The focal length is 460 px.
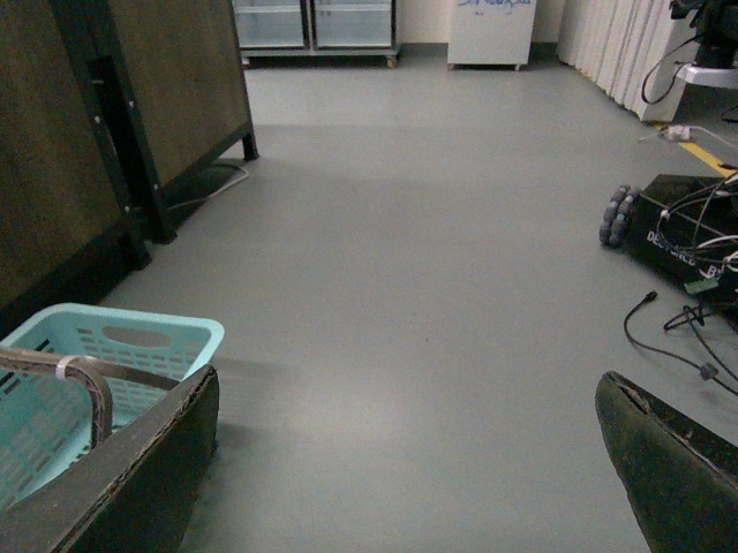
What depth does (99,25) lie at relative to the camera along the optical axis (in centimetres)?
96.0

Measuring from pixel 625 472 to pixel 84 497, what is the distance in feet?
0.305

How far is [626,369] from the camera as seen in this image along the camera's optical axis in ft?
2.728

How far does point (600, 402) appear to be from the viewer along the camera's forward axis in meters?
0.098

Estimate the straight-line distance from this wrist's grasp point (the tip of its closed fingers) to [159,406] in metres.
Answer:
0.049

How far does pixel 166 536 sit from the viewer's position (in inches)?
3.11

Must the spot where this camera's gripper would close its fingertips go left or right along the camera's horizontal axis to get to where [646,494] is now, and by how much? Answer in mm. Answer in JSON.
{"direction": "right", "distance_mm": 43}

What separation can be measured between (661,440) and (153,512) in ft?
0.284

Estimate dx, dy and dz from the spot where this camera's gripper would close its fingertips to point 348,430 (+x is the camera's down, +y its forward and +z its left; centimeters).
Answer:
(21.5, 63.4, 4.1)

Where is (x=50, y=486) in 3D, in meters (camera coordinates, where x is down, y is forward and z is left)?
(0.030, 0.065, 0.046)

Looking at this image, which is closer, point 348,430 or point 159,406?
point 159,406

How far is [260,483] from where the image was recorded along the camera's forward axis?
659 millimetres

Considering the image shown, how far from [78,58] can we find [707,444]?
3.812 ft

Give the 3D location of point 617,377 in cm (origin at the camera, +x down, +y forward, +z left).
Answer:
(2.0, 9.4, -5.1)

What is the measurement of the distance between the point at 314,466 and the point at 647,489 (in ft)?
2.159

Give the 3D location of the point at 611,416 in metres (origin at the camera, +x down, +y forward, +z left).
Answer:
(0.028, 0.093, -0.049)

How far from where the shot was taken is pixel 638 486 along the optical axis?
0.280ft

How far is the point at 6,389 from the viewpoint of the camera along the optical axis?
608 mm

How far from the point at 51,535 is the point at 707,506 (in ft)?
0.305

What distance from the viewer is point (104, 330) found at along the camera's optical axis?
2.245ft

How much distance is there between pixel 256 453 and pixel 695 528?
27.63 inches

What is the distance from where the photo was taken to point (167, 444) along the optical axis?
7.7 cm
